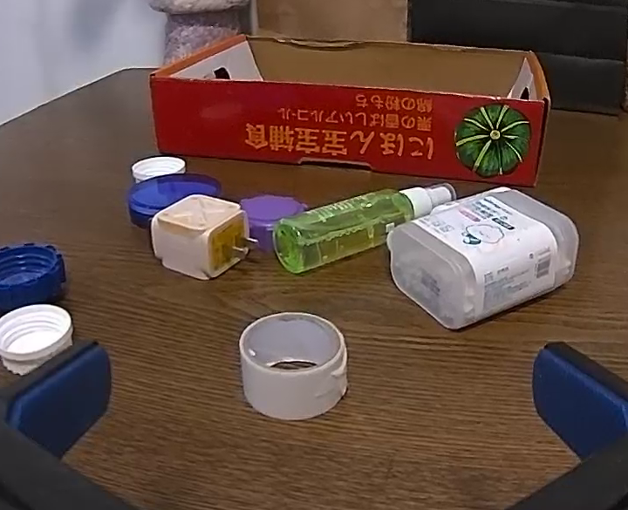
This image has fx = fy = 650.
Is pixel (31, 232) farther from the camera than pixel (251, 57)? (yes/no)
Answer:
No.
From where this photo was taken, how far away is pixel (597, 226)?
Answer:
42.6 centimeters.
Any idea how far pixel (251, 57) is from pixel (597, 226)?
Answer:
45.3 centimeters.
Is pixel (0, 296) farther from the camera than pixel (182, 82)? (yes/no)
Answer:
No.
